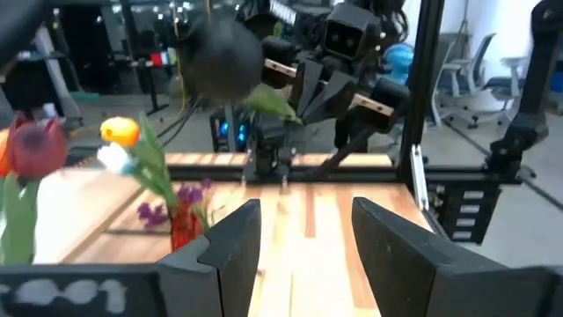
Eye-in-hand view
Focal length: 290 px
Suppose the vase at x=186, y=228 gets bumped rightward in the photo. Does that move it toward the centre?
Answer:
Yes.
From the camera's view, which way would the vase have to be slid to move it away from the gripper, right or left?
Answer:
Left.
